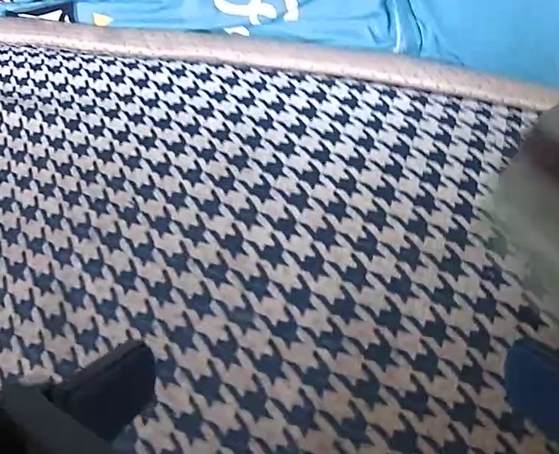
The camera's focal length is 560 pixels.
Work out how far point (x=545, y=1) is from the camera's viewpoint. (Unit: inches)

I'd say 15.2 in.

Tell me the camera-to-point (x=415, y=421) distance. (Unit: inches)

I'd estimate 9.8 in.

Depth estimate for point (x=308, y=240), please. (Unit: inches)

About 12.9 in.

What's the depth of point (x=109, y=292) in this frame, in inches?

Looks like 12.3 in.

